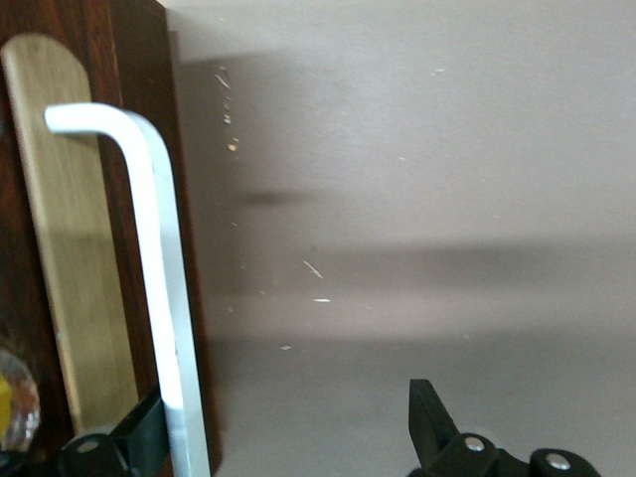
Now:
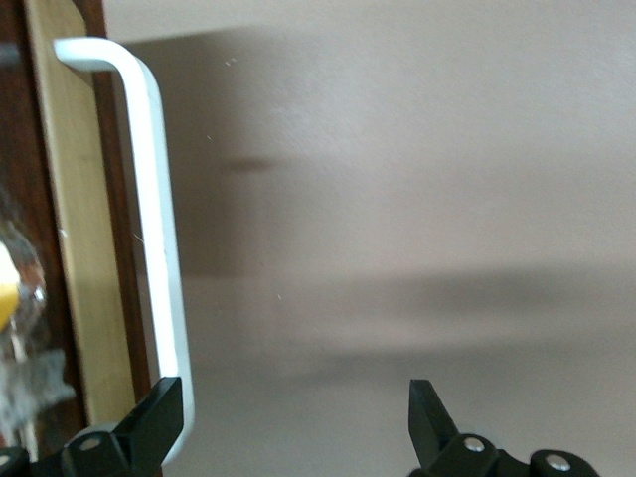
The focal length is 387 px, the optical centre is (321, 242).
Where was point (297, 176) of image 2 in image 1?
[507, 205]
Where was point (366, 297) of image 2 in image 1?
[572, 343]
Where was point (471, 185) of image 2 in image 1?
out of view
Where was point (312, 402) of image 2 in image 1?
hidden
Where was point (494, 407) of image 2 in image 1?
out of view
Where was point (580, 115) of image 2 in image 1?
out of view
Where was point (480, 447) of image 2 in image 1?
on the gripper
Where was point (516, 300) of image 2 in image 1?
out of view
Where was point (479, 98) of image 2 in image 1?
out of view
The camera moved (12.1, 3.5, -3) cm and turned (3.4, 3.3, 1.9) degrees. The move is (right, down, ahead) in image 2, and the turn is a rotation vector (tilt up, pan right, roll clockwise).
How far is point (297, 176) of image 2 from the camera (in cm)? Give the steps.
Same point in image 1: (507, 205)
Lens distortion: small
With the camera's turn undone = (507, 205) rotated by (-3.4, -3.3, -1.9) degrees = (479, 223)
Shift in x = 479 - 297 = 182 px
Pixels from centre = 479 - 321 = 158 px
Depth = (focal length * move right - pixels from centre * move ahead) / shift = (387 * 12.1 - 158 * (-3)) / 182 = (4682.7 - (-474)) / 182 = 5156.7 / 182 = 28.3 cm
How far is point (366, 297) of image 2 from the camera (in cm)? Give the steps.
Same point in image 1: (572, 343)
Lens distortion: small
With the camera's turn undone = (572, 343) rotated by (-3.4, -3.3, -1.9) degrees = (549, 356)
Shift in x = 549 - 366 = 183 px
Pixels from centre = 549 - 321 = 228 px
Depth = (focal length * move right - pixels from centre * move ahead) / shift = (387 * 12.1 - 228 * (-3)) / 183 = (4682.7 - (-684)) / 183 = 5366.7 / 183 = 29.3 cm
